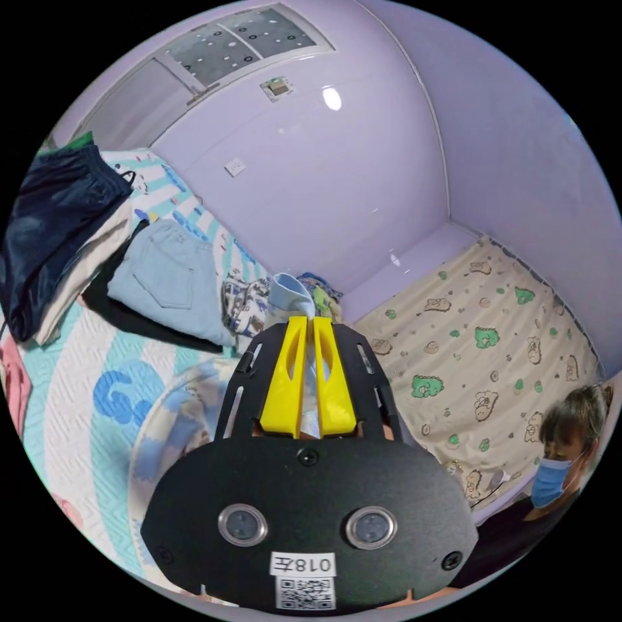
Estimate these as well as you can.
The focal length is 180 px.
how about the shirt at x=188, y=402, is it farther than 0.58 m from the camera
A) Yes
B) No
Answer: B
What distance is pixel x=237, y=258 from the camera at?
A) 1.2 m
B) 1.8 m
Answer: A
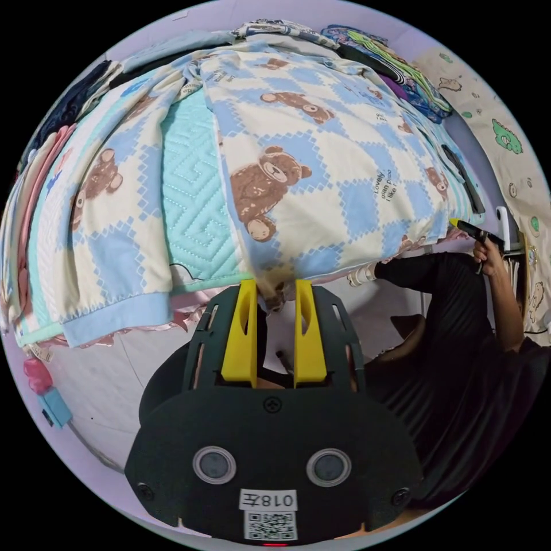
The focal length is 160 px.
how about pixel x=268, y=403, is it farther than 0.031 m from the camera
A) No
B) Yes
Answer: B
